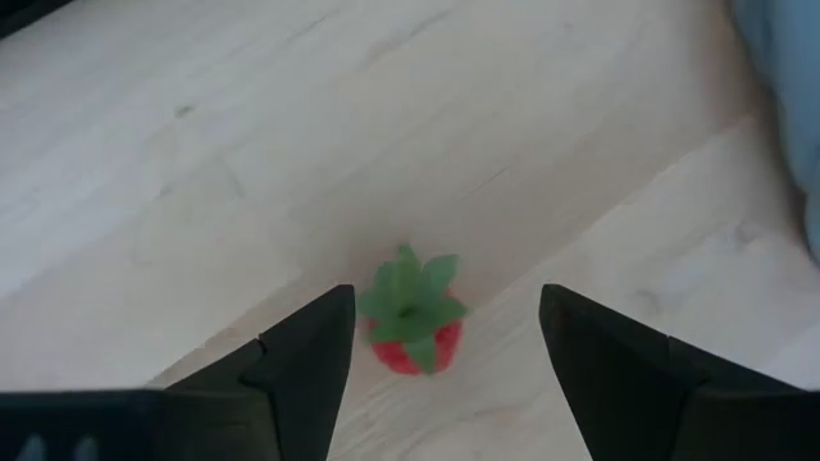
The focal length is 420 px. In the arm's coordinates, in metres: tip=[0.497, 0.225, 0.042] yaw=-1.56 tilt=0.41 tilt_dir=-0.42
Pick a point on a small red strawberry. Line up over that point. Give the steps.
Small red strawberry: at (413, 324)
Going straight down, the gripper lands at: (428, 293)
Gap right in the image ≈ -0.005 m
Gap up in the image ≈ -0.010 m
Image right, in the arm's axes = (cos(yaw), sin(yaw)) = (cos(-1.56), sin(-1.56)) = (0.011, -1.000)
Image up, in the arm's axes = (-sin(yaw), cos(yaw)) = (1.000, 0.011)
Move = gap right × image right + gap up × image up = -0.005 × (0.011, -1.000) + (-0.010) × (1.000, 0.011) = (-0.010, 0.005) m
Goal = tip + move = (0.497, 0.225) + (-0.010, 0.005) = (0.487, 0.230) m
Distance to move = √((-0.010)² + 0.005²) = 0.011 m
Lined up already (within 0.02 m)? 0.011 < 0.02, so yes
